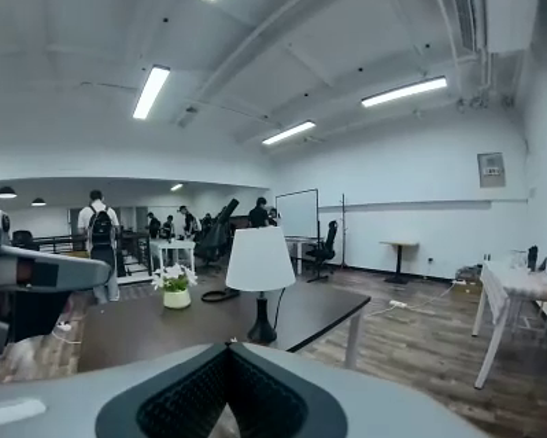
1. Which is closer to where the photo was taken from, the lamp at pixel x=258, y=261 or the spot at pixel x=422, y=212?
The lamp at pixel x=258, y=261
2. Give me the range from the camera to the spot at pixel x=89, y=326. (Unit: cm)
53 cm
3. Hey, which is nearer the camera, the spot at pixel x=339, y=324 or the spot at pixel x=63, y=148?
The spot at pixel x=339, y=324
